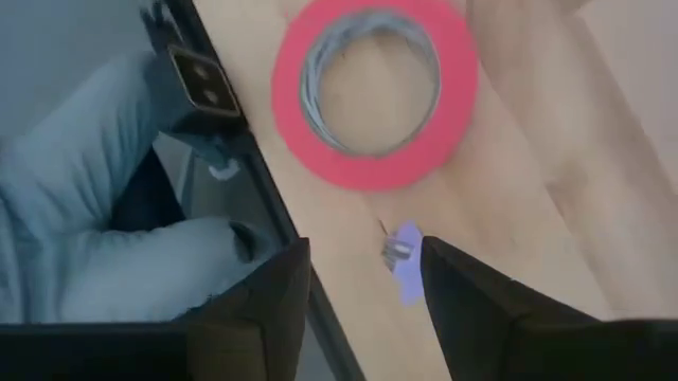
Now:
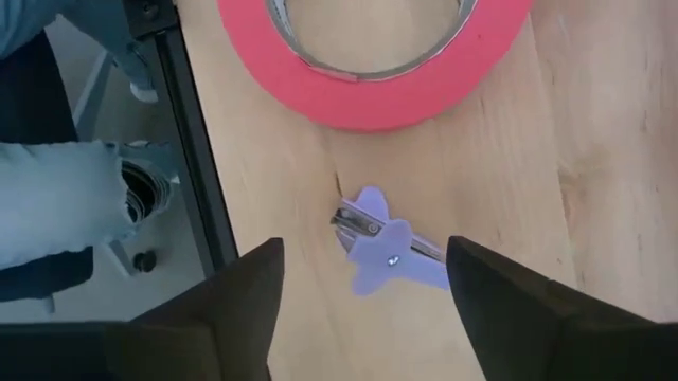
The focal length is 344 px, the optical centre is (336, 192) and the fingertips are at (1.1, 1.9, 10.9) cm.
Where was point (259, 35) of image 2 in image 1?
[308, 144]
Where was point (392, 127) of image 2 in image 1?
[408, 182]
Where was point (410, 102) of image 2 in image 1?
[414, 163]
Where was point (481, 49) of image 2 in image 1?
[452, 117]
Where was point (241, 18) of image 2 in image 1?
[294, 137]
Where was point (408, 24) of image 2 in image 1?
[404, 107]
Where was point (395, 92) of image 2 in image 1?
[403, 159]
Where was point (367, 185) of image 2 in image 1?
[403, 223]
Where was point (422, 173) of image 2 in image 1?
[441, 206]
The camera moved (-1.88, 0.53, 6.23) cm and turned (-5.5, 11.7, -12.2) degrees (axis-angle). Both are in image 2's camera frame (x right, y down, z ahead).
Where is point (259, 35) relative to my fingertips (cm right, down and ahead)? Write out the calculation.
Match in image 1: (308, 144)
Lens distortion: small
Corrected for the turn = (308, 144) rotated by (5.5, -11.7, 12.2) degrees = (250, 95)
Shift in y = 95 − 35 = 60 px
Pixels from centre = 95 − 192 = -97 px
Depth = (focal length × move down − pixels from centre × move ahead) ÷ shift = (344 × 0.53 − (-97) × 6.23) ÷ 60 = (182.32 − (-604.31)) ÷ 60 = 786.63 ÷ 60 = 13.1 cm
Right of the camera = (x − centre x) × depth ÷ focal length = (259 − 336) × 13.1 ÷ 344 = -2.9 cm
Down from the camera = (y − centre y) × depth ÷ focal length = (35 − 192) × 13.1 ÷ 344 = -6.0 cm
From the fingertips = (right, down, depth) − fingertips = (-2.9, -6.0, 13.1) − (1.1, 1.9, 10.9) = (-4.0, -7.9, 2.2) cm
Would the fingertips close on that exact spot? no
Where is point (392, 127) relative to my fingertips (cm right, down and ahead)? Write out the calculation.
Match in image 1: (408, 182)
Lens distortion: small
Corrected for the turn = (408, 182) rotated by (5.5, -11.7, 12.2) degrees = (341, 157)
Shift in x = 341 − 392 = -51 px
Pixels from centre = 341 − 336 = 5 px
Depth = (focal length × move right − pixels from centre × move ahead) ÷ shift = (344 × (-1.88) − 5 × 6.23) ÷ (-51) = (-646.72 − 31.15) ÷ (-51) = -677.87 ÷ (-51) = 13.3 cm
Right of the camera = (x − centre x) × depth ÷ focal length = (392 − 336) × 13.3 ÷ 344 = 2.2 cm
Down from the camera = (y − centre y) × depth ÷ focal length = (127 − 192) × 13.3 ÷ 344 = -2.5 cm
From the fingertips = (right, down, depth) − fingertips = (2.2, -2.5, 13.3) − (1.1, 1.9, 10.9) = (1.1, -4.4, 2.4) cm
Would the fingertips close on that exact spot? no
